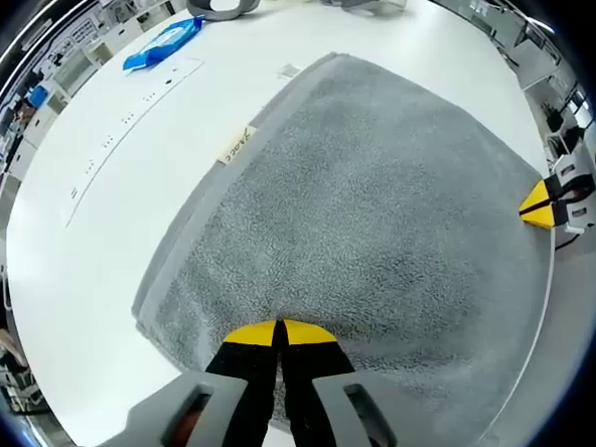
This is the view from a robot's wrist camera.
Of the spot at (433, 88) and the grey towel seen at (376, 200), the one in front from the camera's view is the grey towel seen at (376, 200).
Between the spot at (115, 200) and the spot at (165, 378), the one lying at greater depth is the spot at (115, 200).
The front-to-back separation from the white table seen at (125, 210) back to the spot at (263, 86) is 3 centimeters.
